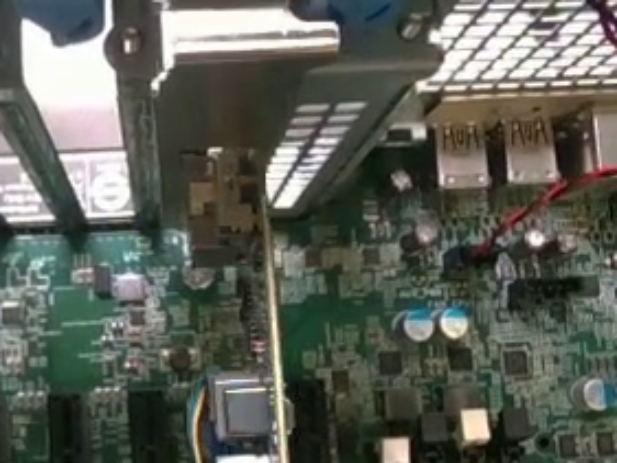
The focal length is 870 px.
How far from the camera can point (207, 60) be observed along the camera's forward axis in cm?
12.0

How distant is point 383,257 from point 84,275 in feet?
0.26

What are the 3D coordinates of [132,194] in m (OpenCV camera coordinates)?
(-0.041, -0.009, 0.200)

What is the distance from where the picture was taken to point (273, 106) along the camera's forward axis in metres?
0.14

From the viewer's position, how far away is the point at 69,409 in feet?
0.70

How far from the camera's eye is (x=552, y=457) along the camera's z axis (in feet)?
0.77

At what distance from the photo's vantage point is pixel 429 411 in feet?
0.76

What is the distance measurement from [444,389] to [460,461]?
1.9 cm

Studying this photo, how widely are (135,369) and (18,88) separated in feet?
0.37

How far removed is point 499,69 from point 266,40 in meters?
0.09

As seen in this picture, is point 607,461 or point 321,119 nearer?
point 321,119

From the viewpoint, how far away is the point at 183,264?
0.23 meters

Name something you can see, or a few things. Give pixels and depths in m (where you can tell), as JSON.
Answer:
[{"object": "gpu", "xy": [249, 402]}, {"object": "motherboard", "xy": [574, 378], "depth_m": 0.239}]

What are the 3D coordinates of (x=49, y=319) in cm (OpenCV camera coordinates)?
(-6.8, 2.3, 21.9)

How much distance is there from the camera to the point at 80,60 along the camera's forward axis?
0.405ft

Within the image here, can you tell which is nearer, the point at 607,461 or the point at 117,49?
the point at 117,49

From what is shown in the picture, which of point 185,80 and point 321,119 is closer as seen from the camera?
point 185,80

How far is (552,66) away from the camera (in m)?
0.20
